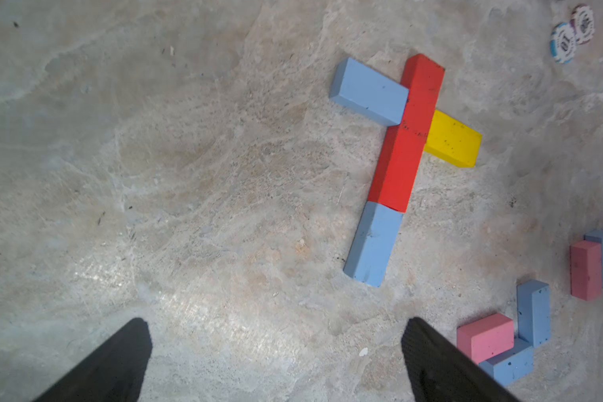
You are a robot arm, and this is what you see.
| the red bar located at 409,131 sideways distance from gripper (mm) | right by 106 |
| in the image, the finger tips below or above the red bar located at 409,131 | below |
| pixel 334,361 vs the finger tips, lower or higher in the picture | lower |
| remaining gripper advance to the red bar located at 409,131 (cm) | 14.2 |
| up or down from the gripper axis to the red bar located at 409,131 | up |
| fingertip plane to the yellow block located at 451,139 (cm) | 15.2 |
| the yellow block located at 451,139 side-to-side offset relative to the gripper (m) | right by 0.149 |
